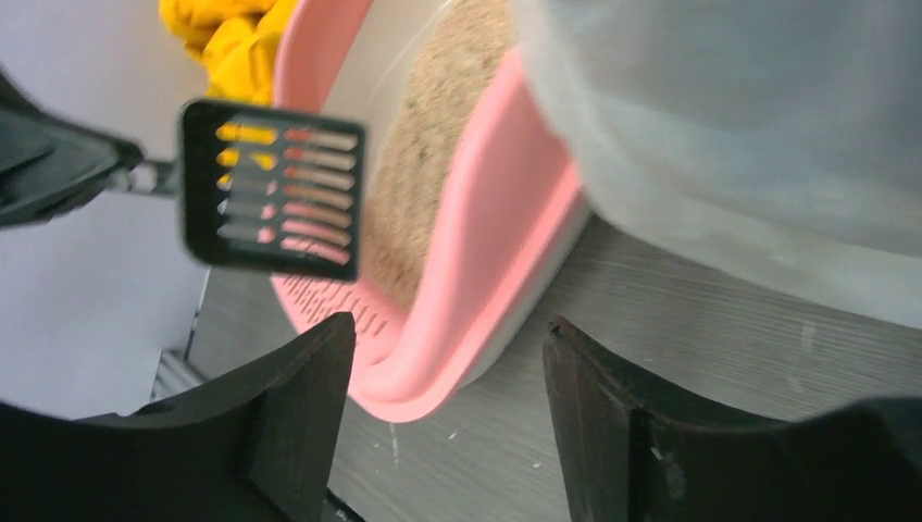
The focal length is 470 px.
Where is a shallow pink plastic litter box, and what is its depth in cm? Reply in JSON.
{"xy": [503, 238], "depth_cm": 26.4}
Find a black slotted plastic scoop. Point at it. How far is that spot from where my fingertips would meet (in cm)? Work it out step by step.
Where the fingertips would meet: pixel (445, 324), depth ~ 14.9 cm
Black slotted plastic scoop: pixel (270, 163), depth ~ 27.8 cm
Forward = object depth - fingertip depth = 27.8 - 14.9 = 12.9 cm
Right of the fingertips ~ -10.6 cm
Down from the fingertips ~ -7.9 cm
Distance = sqrt(forward**2 + right**2 + down**2) = sqrt(12.9**2 + (-10.6)**2 + (-7.9)**2) = 18.5 cm
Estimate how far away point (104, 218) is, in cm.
67.6
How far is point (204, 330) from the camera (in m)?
0.70
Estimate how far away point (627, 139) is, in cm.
14.3
